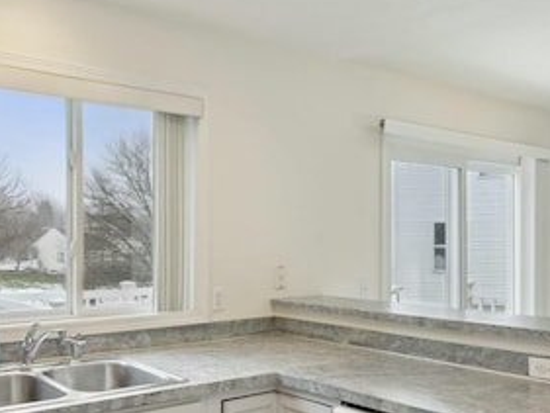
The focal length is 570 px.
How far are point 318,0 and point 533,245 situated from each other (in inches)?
132

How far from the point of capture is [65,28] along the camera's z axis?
237 cm

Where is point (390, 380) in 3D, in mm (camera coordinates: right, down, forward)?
(390, 625, 2126)

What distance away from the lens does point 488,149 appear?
4.74 m

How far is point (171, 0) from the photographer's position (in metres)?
2.59

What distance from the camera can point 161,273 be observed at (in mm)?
2720

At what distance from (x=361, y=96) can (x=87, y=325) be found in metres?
2.26

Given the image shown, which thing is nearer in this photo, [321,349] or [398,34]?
[321,349]

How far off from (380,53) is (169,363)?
2.24m

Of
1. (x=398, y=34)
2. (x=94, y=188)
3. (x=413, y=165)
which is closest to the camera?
(x=94, y=188)

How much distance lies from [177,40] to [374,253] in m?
1.84

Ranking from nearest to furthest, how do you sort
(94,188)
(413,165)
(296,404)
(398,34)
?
(296,404) < (94,188) < (398,34) < (413,165)

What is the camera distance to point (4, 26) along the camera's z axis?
2.18m

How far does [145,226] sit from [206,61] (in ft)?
2.91

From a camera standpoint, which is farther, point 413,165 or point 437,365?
point 413,165

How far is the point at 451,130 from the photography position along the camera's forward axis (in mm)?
4411

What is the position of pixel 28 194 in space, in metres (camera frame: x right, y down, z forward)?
(-1.07, -0.06, 2.33)

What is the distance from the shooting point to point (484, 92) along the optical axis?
15.4ft

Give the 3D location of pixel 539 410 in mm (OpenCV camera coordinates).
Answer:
(742, 600, 1828)

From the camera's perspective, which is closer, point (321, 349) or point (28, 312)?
point (28, 312)

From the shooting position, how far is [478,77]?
4.24 m

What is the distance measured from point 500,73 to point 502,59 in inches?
12.8

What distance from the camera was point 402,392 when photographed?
1966mm
